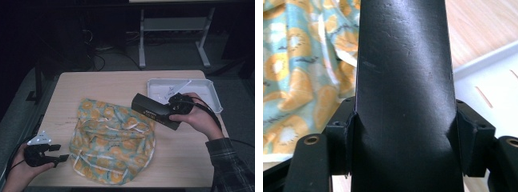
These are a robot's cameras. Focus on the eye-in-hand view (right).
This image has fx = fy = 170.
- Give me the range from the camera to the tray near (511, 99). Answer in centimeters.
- Approximately 24.4cm.
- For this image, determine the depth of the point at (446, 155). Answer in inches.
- Approximately 3.1in.
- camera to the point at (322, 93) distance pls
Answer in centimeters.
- Approximately 18.7cm.
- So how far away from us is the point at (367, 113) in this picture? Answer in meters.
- Approximately 0.083m.
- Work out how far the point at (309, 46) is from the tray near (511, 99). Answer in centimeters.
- Approximately 27.4cm.
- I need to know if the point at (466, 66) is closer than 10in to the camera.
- Yes.
